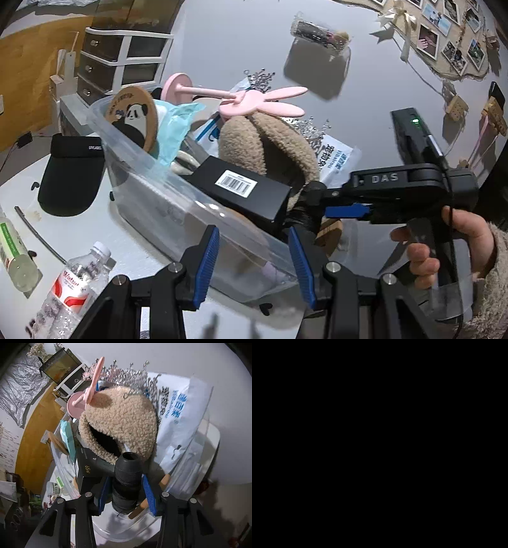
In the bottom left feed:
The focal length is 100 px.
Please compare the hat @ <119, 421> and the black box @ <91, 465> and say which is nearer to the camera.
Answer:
hat
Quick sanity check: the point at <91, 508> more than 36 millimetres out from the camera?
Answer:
Yes
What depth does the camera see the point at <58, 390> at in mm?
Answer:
397
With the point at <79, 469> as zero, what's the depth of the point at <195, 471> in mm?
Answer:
-35
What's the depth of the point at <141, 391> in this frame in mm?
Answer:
140
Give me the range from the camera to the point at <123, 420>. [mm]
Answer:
118
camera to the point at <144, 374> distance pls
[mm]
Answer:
125
